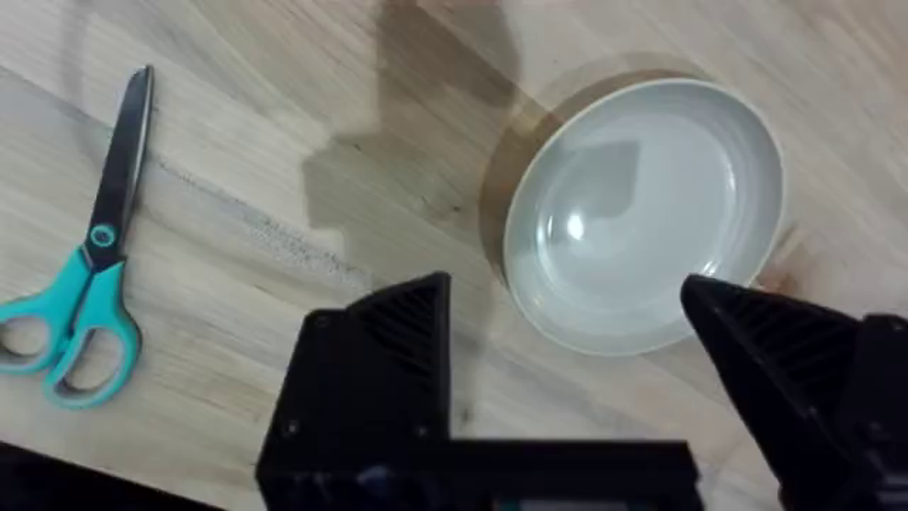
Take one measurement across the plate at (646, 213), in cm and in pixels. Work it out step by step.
True size ≈ 18.4 cm
Opposite edges: (525, 316), (757, 116)
Size in the image = sqrt((757 - 525)^2 + (316 - 116)^2) = 306 px
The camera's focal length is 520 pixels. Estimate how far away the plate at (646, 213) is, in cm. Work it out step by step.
Depth = focal length * true size / size in the image = 520 * 18.4 / 306 = 31.3 cm
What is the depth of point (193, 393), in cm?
33.5
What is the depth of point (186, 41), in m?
0.25
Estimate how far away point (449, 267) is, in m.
0.32
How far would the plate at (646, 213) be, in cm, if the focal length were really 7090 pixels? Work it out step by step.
Depth = focal length * true size / size in the image = 7090 * 18.4 / 306 = 426.3 cm
